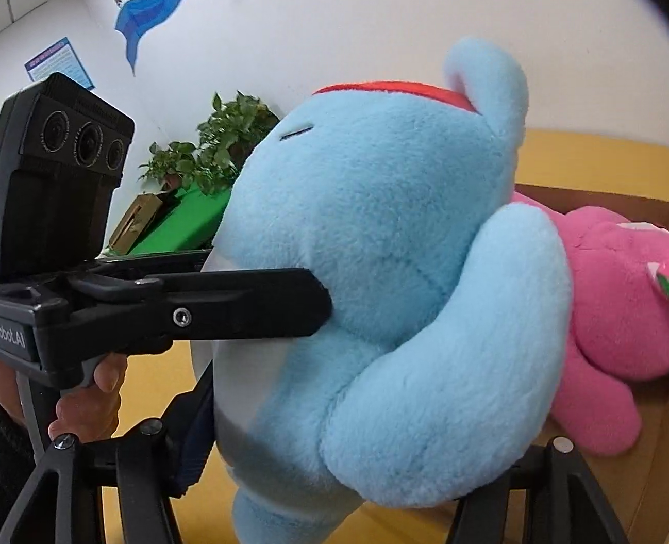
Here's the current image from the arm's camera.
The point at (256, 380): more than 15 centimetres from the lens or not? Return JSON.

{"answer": false}

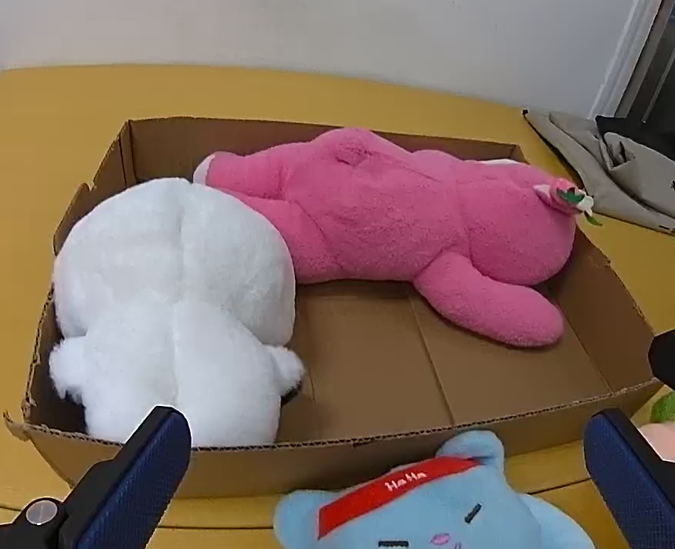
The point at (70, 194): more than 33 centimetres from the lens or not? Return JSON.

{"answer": true}

